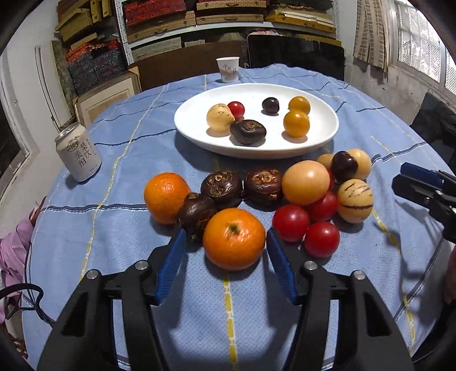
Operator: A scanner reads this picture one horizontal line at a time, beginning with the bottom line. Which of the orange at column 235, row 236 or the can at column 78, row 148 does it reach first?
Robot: the orange
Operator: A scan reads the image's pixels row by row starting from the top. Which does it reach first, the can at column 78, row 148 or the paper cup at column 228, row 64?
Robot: the paper cup
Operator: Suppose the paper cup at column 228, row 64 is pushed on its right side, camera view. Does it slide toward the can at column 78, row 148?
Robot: yes
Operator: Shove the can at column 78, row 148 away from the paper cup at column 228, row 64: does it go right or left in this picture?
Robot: left
